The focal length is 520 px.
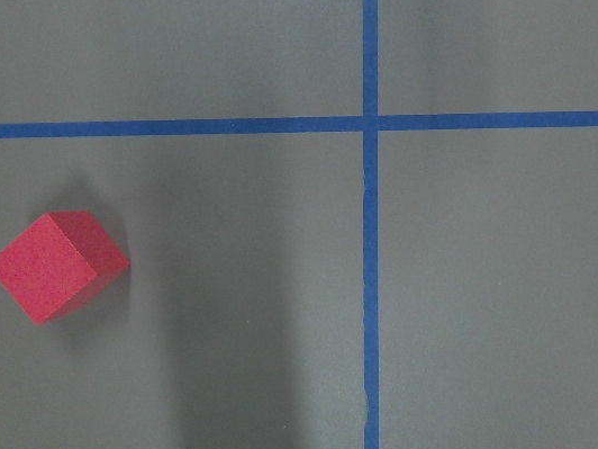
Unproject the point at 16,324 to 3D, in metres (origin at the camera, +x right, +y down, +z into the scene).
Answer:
(-0.203, 0.072, 0.381)

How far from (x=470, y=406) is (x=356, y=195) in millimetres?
166

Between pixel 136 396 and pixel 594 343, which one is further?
pixel 136 396

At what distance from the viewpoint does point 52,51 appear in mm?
361

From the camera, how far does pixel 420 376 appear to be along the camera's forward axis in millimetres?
356

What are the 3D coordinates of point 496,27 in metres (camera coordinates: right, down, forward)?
(0.129, -0.128, 0.332)

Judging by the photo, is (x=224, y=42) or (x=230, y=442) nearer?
(x=224, y=42)

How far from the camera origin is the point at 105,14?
0.355 m

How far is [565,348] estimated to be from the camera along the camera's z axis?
34.6 centimetres

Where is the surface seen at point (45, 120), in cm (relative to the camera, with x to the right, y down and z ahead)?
(-17.5, -7.2, 36.6)

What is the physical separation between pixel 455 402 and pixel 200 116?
0.864 feet

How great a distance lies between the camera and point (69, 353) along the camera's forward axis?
37.9 centimetres

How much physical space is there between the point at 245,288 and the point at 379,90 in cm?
16.3

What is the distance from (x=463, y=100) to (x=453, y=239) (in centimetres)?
9.2

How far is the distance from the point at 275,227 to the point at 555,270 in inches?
7.53

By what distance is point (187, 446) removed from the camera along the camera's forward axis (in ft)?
1.234

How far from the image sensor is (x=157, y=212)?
1.195 feet

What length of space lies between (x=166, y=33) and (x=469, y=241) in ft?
0.812

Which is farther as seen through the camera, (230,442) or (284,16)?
(230,442)

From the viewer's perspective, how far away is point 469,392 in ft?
1.162

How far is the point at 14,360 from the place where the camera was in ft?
1.257
